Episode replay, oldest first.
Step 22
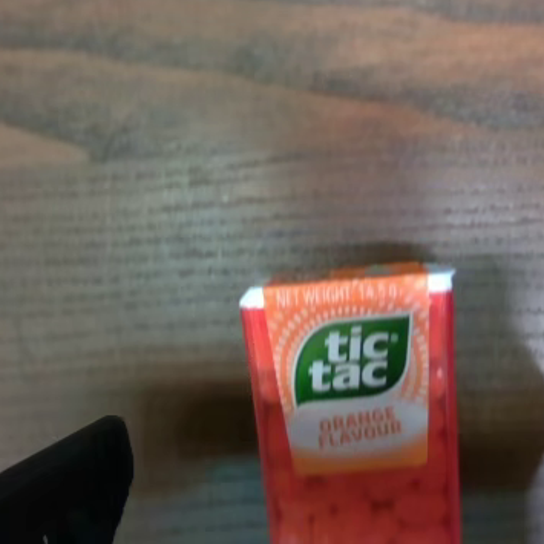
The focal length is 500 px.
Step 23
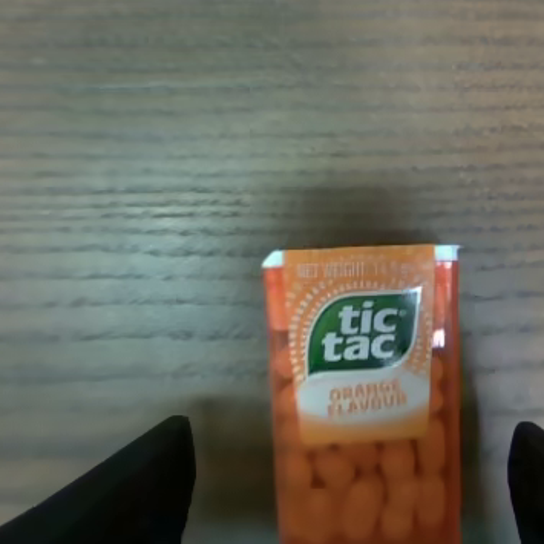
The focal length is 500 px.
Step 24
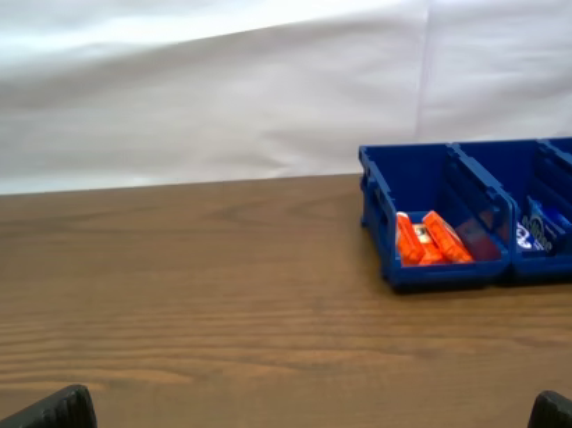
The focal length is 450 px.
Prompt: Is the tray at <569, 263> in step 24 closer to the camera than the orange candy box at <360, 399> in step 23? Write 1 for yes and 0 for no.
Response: 0

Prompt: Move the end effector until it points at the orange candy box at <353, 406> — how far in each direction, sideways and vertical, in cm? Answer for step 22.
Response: 0.2cm right, 1.3cm up

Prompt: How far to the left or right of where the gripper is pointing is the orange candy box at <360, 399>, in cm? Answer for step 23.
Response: 0.3cm right

